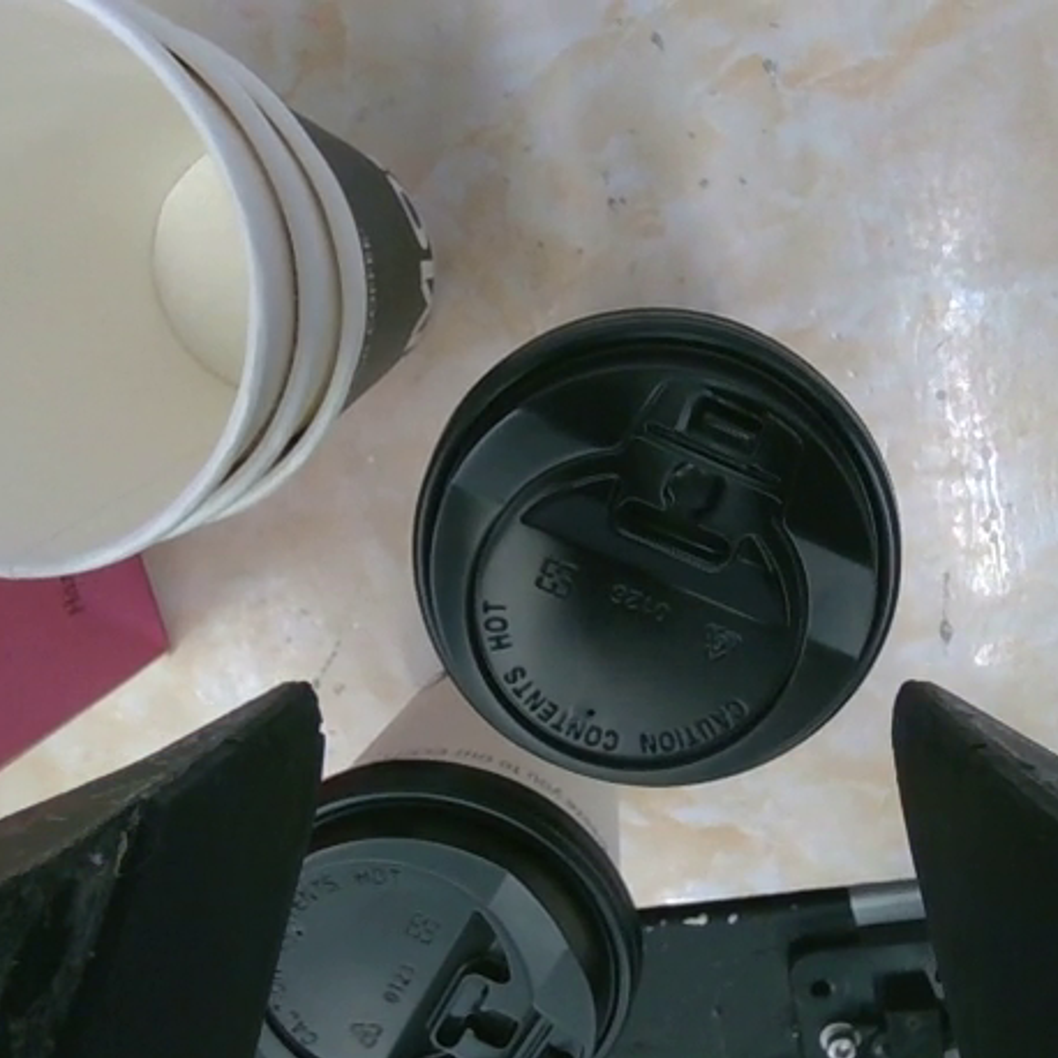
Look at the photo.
Q: gripper aperture needed for the black lid seen at column 657, row 518 (cm)?
A: 8.6 centimeters
